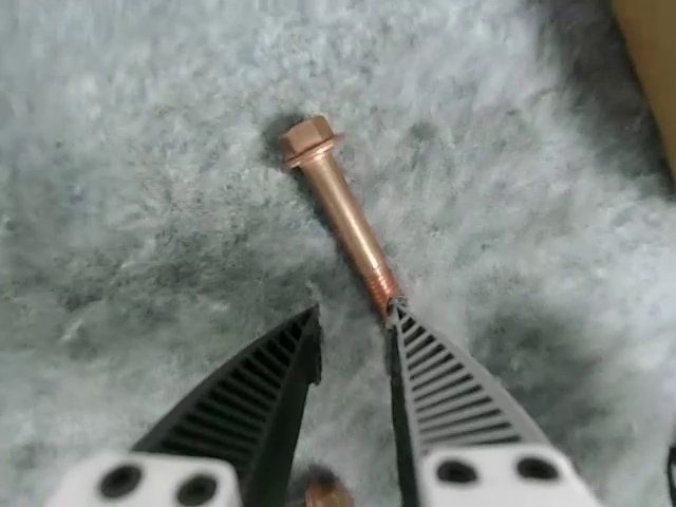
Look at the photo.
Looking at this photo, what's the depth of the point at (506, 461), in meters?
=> Somewhere near 0.073 m.
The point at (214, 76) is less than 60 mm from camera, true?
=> Nope.
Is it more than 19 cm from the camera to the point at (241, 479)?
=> Nope.
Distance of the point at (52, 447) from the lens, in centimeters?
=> Looks like 16.0 cm.
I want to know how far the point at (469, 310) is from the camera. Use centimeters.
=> 16.1 cm, roughly.
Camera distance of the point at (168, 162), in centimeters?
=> Approximately 15.5 cm.
